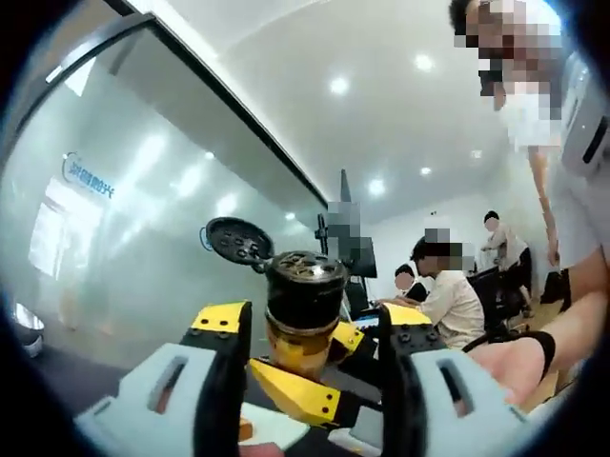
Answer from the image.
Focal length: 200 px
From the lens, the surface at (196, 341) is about 0.06 meters away.
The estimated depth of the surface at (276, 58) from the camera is 1.04 meters.
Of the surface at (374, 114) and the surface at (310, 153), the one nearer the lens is the surface at (374, 114).
